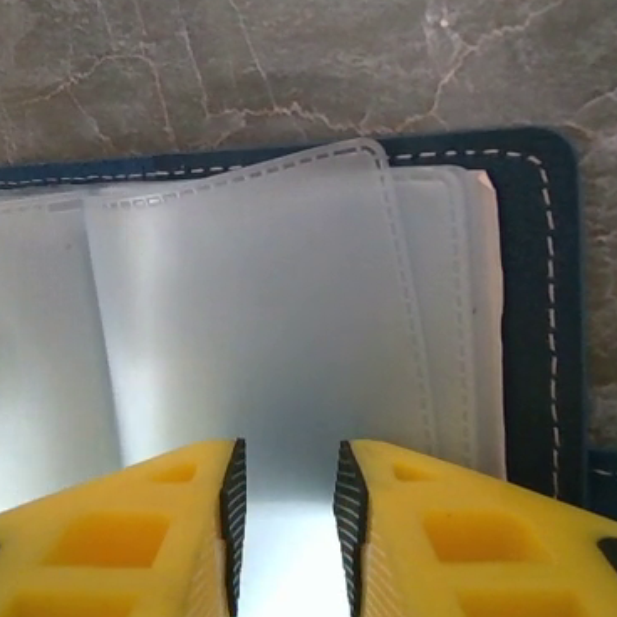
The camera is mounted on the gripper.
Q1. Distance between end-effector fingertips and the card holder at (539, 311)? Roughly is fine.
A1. About 4 centimetres

